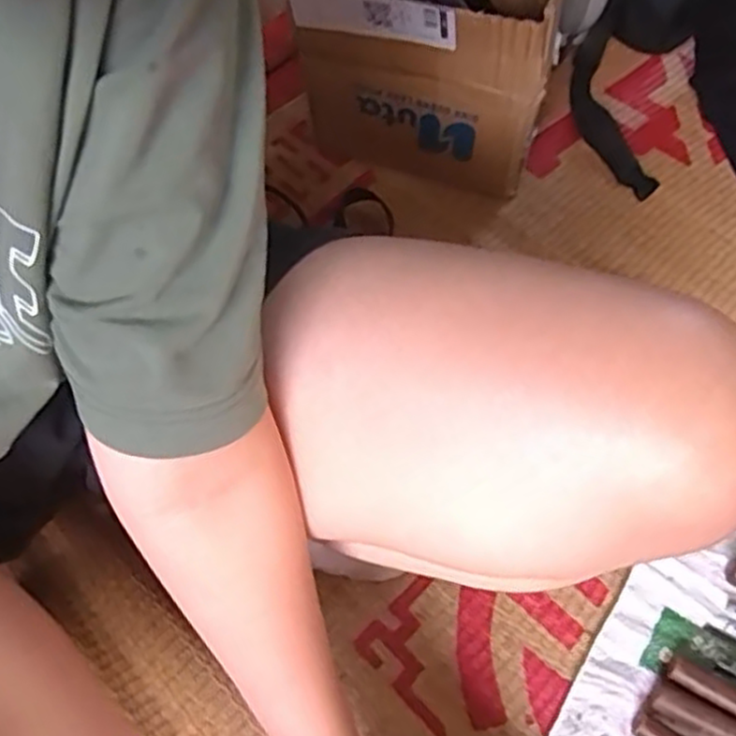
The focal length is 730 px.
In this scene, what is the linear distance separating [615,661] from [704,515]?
1.053 feet

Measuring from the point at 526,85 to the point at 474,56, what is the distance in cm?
5.4

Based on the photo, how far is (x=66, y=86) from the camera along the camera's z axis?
0.218 meters

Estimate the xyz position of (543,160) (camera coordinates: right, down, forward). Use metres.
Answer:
(0.197, -0.233, 0.813)

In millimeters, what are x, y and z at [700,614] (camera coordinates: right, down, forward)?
(256, 189, 563)

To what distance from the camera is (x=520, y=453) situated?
28.4 cm

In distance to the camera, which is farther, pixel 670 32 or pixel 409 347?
pixel 670 32

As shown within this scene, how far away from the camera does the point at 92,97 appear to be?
22.2 centimetres

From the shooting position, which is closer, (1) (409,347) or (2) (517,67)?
(1) (409,347)

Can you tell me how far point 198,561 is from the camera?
1.079 ft

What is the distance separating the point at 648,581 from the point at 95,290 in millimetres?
477

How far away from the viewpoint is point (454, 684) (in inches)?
21.37

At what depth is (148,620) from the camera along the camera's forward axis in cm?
55.5

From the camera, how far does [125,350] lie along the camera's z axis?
0.269 meters

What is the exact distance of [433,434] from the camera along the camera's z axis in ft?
0.987

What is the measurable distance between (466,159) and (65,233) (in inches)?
21.83

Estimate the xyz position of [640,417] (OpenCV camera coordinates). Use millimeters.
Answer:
(101, 18, 269)

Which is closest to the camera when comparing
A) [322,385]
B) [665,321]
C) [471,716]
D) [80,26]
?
[80,26]

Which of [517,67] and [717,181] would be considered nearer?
[517,67]

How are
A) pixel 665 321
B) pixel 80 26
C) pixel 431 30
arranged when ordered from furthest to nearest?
pixel 431 30, pixel 665 321, pixel 80 26

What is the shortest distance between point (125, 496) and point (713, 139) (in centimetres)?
76.4

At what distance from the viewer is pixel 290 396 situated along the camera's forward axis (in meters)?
0.334

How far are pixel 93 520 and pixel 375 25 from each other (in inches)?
18.59
